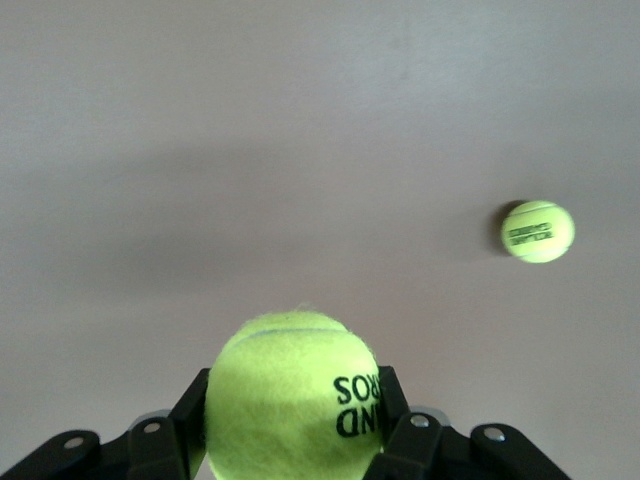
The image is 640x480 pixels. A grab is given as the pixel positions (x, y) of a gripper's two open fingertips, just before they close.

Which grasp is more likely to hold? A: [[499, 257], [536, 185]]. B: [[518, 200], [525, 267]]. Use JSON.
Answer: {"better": "B", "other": "slips"}

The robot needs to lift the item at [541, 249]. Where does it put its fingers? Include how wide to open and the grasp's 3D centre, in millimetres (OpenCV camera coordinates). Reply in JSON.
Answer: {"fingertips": [[513, 264], [555, 194]], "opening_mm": 87, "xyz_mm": [234, -13, 426]}

